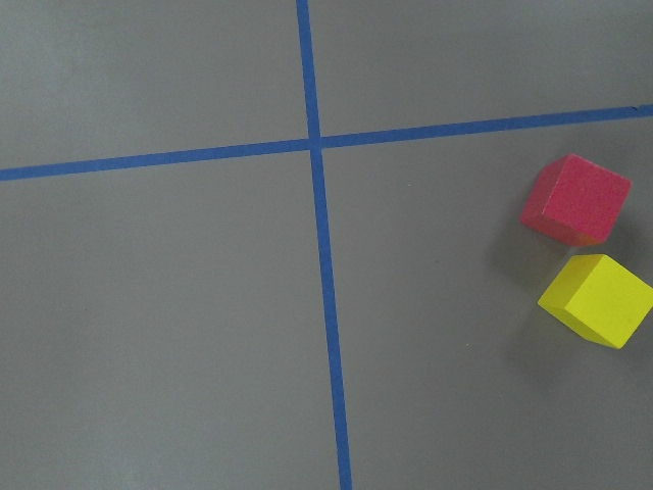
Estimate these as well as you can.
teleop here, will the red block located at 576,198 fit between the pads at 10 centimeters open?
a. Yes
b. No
a
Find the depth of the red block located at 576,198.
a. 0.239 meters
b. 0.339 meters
b
